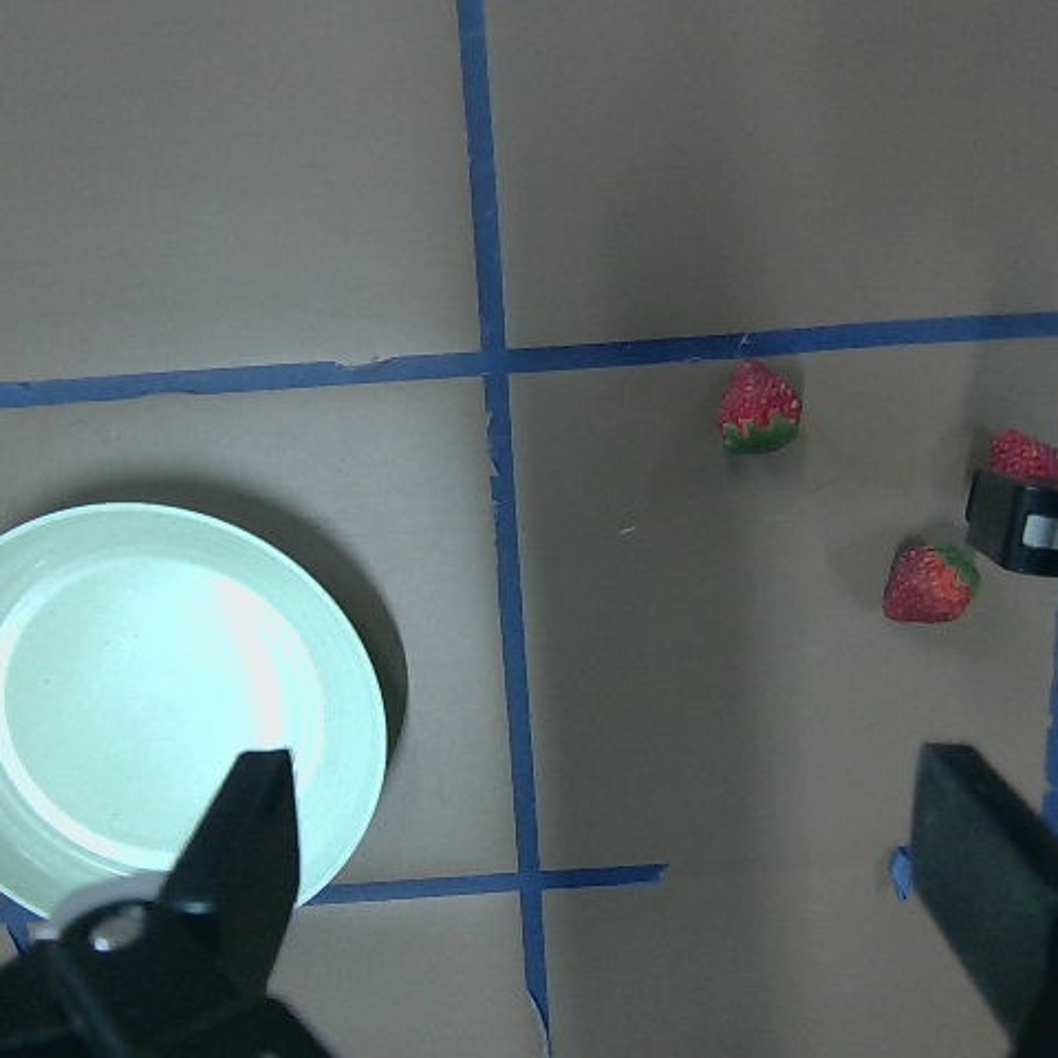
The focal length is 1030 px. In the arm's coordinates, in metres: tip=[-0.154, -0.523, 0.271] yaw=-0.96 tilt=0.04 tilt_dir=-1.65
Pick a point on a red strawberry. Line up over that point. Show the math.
Red strawberry: at (759, 417)
Spot straight below the gripper: (552, 469)
Offset right in the image ≈ 0.076 m
Offset up in the image ≈ 0.024 m
Image right, in the arm's axes = (cos(yaw), sin(yaw)) = (cos(-0.96), sin(-0.96)) = (0.574, -0.819)
Image up, in the arm's axes = (-sin(yaw), cos(yaw)) = (0.819, 0.574)
Move = offset right * image right + offset up * image up = 0.076 * (0.574, -0.819) + 0.024 * (0.819, 0.574) = (0.063, -0.048) m
Goal = tip + move = (-0.154, -0.523) + (0.063, -0.048) = (-0.091, -0.571) m
Distance to move = sqrt(0.063^2 + (-0.048)^2) = 0.079 m
Already lined up (within 0.02 m)? 0.079 >= 0.02, so no
